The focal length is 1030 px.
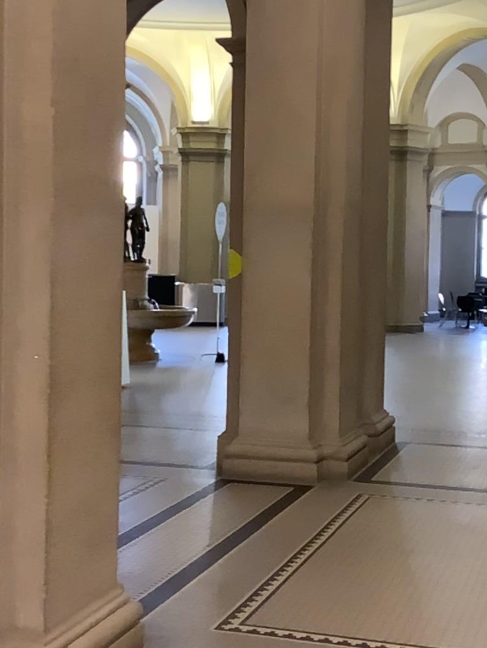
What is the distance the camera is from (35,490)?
141 inches

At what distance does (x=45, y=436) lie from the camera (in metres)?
3.60

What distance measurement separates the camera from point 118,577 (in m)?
4.90

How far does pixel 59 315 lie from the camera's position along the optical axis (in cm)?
364

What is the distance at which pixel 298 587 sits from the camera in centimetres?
486

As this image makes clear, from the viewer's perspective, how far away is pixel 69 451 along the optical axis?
12.3ft

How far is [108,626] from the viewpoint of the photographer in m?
3.97

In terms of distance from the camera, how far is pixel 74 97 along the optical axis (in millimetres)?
3618

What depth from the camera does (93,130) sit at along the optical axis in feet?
12.2
